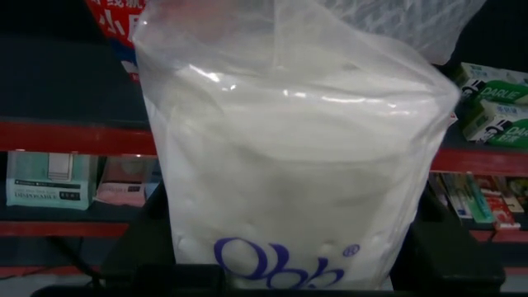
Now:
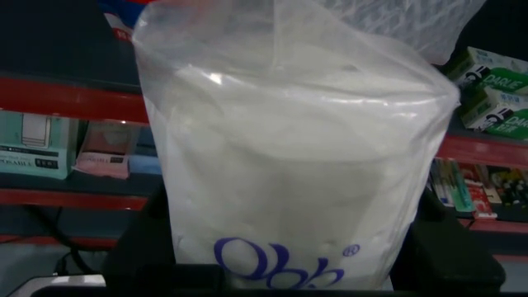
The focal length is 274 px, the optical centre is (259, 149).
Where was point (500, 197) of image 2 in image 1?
[521, 206]
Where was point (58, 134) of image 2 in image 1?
[80, 168]
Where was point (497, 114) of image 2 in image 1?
[496, 125]
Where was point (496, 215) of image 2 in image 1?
[519, 225]
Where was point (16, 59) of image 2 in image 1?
[46, 107]
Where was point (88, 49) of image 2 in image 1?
[107, 93]
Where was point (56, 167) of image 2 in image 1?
[78, 198]
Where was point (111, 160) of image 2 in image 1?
[129, 189]
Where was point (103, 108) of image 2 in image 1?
[121, 144]
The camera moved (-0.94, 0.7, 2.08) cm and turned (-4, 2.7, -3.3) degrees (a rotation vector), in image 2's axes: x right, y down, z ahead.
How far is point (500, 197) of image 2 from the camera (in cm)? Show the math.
Match in image 1: (521, 206)
Lens distortion: small
Without the rotation = (521, 206) rotated by (4, -2.7, 3.3) degrees = (491, 198)
Disparity in x = 491 - 500 = -9 px, too small to triangulate
Depth by eye ~ 86.7 cm
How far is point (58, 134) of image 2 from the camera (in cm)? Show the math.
Match in image 1: (80, 168)
Lens distortion: small
Without the rotation = (80, 168) rotated by (4, -2.7, 3.3) degrees = (61, 138)
Disparity in y = 138 - 134 = 4 px, too small to triangulate
Depth by eye ~ 61.5 cm
